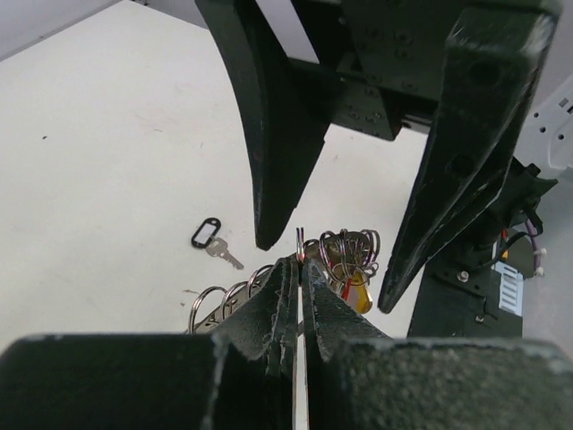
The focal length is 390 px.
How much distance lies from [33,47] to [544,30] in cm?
77.1

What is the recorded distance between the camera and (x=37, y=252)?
1.367ft

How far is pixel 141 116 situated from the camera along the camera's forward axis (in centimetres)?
57.6

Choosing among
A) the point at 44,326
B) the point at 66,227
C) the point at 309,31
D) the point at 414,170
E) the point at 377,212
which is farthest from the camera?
the point at 414,170

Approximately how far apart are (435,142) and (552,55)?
66.2cm

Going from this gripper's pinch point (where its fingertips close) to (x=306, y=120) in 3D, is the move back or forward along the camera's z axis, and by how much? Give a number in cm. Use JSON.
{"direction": "forward", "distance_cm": 3.1}

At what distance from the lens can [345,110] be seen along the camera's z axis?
176 mm

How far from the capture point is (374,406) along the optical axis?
0.030 meters

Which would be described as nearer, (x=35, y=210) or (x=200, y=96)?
(x=35, y=210)

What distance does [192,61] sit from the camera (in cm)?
68.0

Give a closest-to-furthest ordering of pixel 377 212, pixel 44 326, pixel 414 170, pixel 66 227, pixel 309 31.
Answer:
pixel 309 31, pixel 44 326, pixel 66 227, pixel 377 212, pixel 414 170

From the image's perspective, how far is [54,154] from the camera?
1.667ft

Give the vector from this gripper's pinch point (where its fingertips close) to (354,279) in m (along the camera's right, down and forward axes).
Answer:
(0.028, 0.011, 0.040)

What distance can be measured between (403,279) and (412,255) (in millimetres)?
12

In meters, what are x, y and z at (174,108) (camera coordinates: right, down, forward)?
(-0.169, -0.160, 0.595)

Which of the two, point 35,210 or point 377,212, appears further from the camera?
point 377,212

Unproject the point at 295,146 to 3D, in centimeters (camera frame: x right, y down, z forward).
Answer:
(0.5, -3.2, 18.0)

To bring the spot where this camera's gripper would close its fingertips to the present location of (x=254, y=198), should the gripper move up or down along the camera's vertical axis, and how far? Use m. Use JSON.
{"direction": "up", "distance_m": 0.027}

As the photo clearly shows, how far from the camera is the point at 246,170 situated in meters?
0.533

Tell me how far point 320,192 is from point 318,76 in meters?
0.368

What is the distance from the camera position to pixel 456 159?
12.0cm

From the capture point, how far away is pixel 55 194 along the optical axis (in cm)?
46.8

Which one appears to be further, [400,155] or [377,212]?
[400,155]

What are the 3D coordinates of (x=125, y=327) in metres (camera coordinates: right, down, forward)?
(-0.153, 0.107, 0.377)

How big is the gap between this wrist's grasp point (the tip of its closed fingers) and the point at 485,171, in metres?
0.082

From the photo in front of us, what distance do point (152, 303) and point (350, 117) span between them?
11.95 inches

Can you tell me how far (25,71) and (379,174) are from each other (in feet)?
1.835
